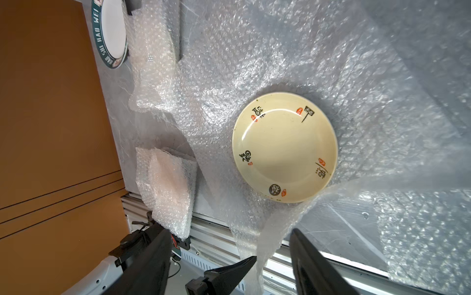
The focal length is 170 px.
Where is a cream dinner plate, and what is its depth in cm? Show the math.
Pixel: (284, 147)
Edge pixels: (242, 176), (327, 117)
Span in the image = √((327 - 242)² + (176 - 117)²) = 103 px
True span ≈ 15.5 cm
Distance = focal length · true span / span in the image = 170 · 15.5 / 103 = 25.6 cm
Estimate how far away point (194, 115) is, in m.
0.352
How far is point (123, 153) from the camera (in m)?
0.592
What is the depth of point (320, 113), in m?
0.207
